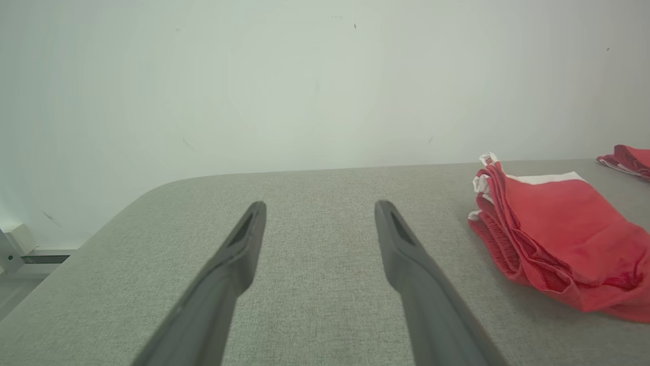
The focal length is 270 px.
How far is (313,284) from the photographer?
0.259 meters

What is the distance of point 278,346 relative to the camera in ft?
0.685

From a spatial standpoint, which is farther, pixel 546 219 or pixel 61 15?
pixel 61 15

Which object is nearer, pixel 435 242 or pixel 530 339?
pixel 530 339

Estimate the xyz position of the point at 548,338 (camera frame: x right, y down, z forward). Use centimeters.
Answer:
(17.8, 12.3, 20.4)

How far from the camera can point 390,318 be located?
22.4 centimetres

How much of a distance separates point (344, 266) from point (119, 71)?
26.56 inches

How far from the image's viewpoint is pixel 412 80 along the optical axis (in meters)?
0.636

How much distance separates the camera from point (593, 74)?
642 mm

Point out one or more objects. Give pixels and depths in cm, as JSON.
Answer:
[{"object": "garment", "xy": [568, 240], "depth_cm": 23.7}]

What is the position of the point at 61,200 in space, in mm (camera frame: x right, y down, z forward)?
(-735, 48, 708)

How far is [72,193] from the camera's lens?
27.67 inches

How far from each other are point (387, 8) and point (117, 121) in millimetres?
667

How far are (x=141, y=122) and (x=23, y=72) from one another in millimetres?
292

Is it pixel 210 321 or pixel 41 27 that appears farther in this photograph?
pixel 41 27

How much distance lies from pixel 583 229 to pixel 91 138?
36.70 inches

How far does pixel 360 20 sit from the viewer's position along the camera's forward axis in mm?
588

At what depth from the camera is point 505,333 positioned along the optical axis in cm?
21.0
